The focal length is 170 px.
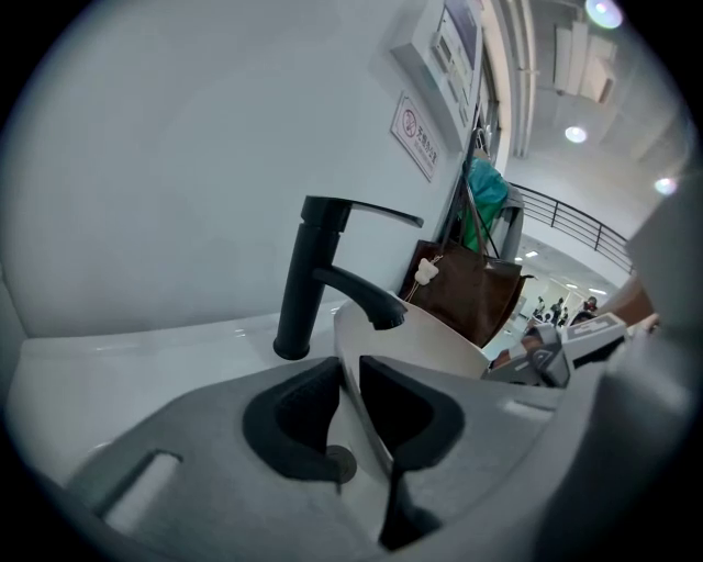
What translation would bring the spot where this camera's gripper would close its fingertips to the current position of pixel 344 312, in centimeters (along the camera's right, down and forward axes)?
(-1.5, -2.1, 4.5)

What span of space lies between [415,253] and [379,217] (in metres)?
0.26

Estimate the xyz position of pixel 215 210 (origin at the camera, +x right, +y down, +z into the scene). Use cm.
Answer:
(-15.0, -7.6, 14.7)

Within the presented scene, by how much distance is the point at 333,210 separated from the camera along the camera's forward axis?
0.13 meters

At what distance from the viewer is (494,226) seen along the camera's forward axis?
0.56 metres

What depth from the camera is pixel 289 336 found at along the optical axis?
160mm

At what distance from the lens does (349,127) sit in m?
0.21

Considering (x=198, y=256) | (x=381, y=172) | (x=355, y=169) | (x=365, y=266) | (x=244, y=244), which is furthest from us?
(x=365, y=266)

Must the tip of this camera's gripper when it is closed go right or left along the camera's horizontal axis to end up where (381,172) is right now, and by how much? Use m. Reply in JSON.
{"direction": "right", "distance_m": 0.053}

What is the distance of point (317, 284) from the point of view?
0.476ft

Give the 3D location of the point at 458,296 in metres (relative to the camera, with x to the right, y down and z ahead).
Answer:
(0.316, 0.056, 0.439)

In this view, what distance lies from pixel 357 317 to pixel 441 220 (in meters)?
0.55

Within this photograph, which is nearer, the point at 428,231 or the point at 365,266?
the point at 365,266

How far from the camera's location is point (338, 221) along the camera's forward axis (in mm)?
132

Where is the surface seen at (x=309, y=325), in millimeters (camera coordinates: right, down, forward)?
(-42, 48, 161)

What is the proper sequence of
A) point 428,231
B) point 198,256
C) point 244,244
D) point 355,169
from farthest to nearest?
1. point 428,231
2. point 355,169
3. point 244,244
4. point 198,256

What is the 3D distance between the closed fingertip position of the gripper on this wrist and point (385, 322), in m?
0.03

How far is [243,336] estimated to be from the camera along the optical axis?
0.18m

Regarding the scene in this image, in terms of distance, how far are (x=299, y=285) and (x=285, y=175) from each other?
0.15 m

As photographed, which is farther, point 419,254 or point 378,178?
point 419,254

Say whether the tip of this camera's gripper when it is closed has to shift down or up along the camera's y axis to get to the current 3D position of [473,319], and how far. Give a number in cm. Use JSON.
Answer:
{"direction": "down", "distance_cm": 6.5}

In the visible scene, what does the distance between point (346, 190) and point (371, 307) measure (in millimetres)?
223

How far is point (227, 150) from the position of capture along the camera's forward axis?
0.13 meters

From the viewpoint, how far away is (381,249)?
0.41 m

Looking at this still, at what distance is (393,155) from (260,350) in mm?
418

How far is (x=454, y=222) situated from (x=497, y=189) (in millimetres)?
309

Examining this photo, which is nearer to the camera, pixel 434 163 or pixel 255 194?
pixel 255 194
